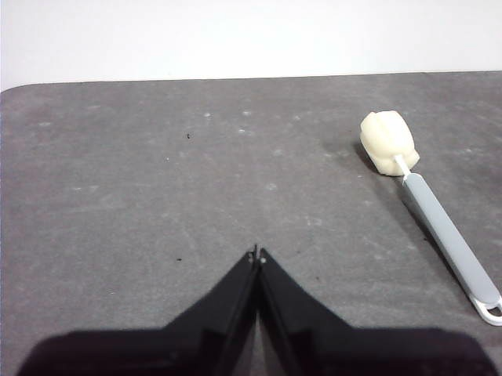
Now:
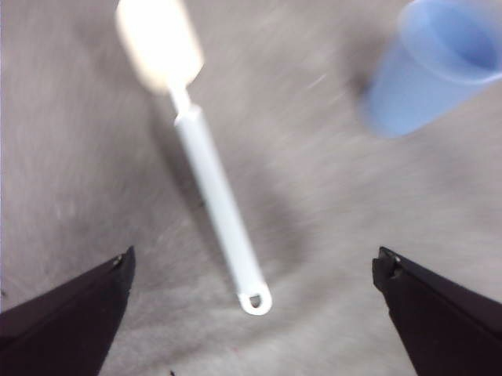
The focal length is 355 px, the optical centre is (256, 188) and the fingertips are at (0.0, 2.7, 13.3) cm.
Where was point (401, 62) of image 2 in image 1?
out of view
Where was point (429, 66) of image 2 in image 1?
out of view
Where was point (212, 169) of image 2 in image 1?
[436, 206]
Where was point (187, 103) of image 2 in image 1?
[409, 171]
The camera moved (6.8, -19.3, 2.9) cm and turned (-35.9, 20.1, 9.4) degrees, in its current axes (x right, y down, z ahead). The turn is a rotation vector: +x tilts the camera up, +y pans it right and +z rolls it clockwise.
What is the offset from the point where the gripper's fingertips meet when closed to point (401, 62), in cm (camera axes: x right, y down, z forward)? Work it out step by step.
In image 1: out of view, so can't triangulate
Depth ≈ 26.9 cm
Right of the camera ≈ 10.8 cm
Down from the camera ≈ -9.5 cm
Offset = (right, down, depth) − fingertips = (10.8, -9.5, 26.9) − (0.0, 2.7, 13.3) = (10.8, -12.2, 13.6) cm
Between the fingers? no
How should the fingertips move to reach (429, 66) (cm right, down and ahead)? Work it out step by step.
In image 1: out of view, so can't triangulate
Depth ≈ 25.1 cm
Right of the camera ≈ 12.1 cm
Down from the camera ≈ -8.5 cm
Offset = (right, down, depth) − fingertips = (12.1, -8.5, 25.1) − (0.0, 2.7, 13.3) = (12.1, -11.2, 11.8) cm
Between the fingers? no
